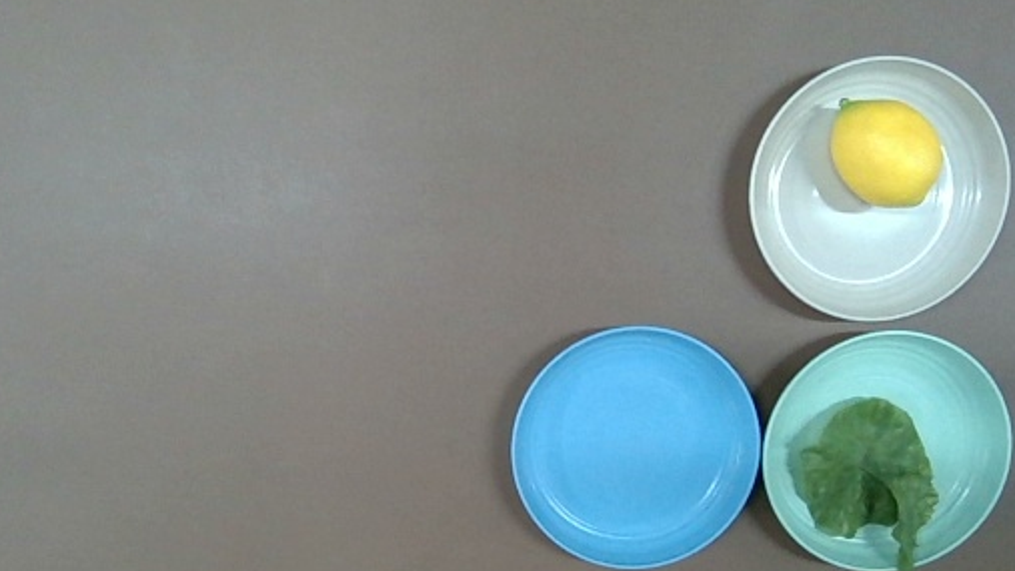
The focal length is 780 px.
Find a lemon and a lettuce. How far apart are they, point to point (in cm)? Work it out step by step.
Lemon: pixel (887, 151), depth ≈ 54.3 cm
Lettuce: pixel (865, 473), depth ≈ 62.9 cm
Difference in the image plane ≈ 24.1 cm
Depth difference = 62.9 - 54.3 = 8.6 cm
Total distance = sqrt(difference in the image plane^2 + depth difference^2) = sqrt(24.1^2 + 8.6^2) = 25.6 cm
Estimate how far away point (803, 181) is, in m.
0.600
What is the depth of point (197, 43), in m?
0.601
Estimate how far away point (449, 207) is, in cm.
61.5
